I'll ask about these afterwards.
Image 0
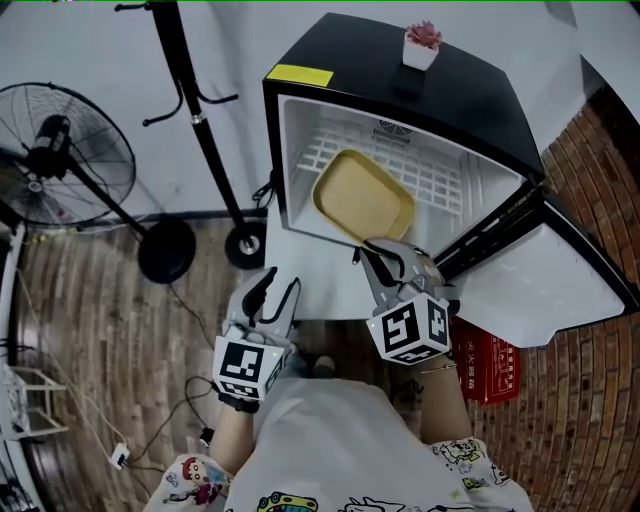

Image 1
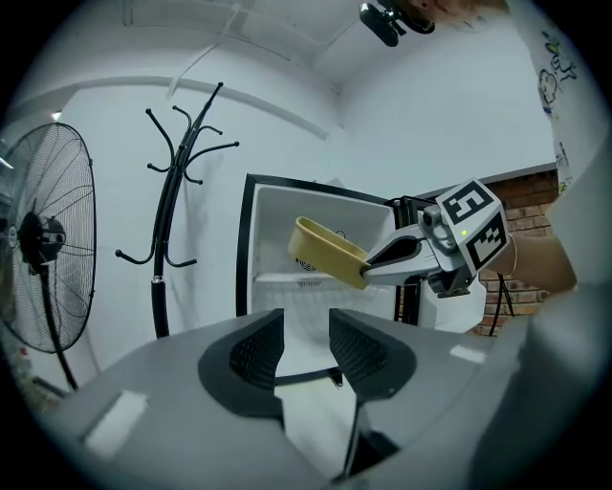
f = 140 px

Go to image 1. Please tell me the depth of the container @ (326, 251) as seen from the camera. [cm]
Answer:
19.8 centimeters
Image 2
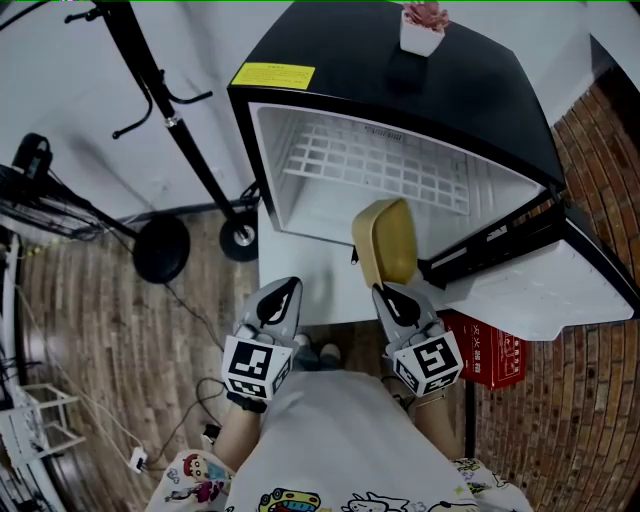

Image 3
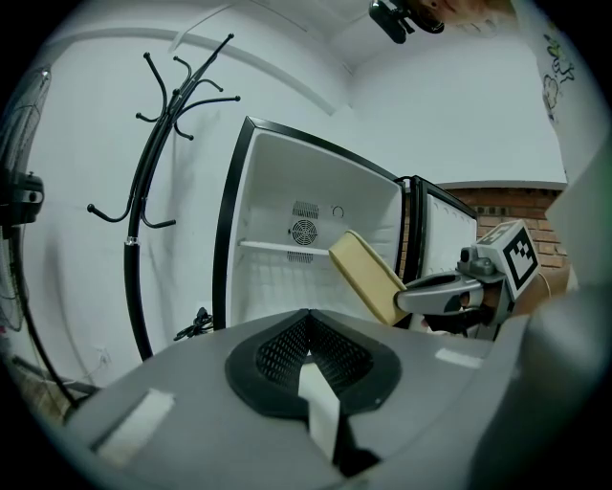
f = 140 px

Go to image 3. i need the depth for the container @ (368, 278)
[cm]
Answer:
18.0 centimeters
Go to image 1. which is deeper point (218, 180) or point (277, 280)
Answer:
Point (218, 180)
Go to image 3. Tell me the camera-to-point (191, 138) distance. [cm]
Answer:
38.0 centimeters
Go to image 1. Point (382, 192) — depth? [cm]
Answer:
83.8 centimeters
